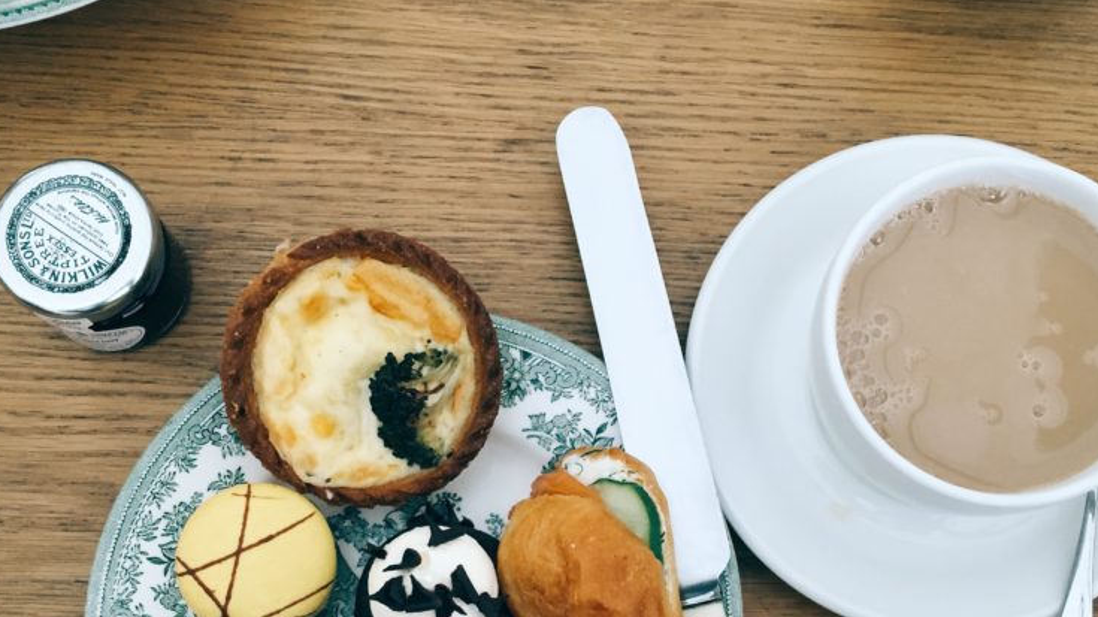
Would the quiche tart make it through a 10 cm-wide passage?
yes
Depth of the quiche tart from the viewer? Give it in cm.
39.6
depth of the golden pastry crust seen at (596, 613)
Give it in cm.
37.5
